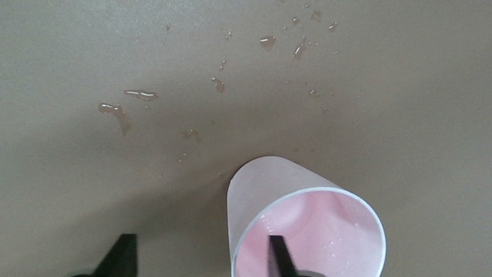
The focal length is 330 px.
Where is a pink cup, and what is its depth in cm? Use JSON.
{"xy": [332, 232], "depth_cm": 19.3}
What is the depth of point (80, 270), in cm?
22.1
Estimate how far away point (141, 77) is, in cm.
20.3
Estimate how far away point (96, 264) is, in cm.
22.2
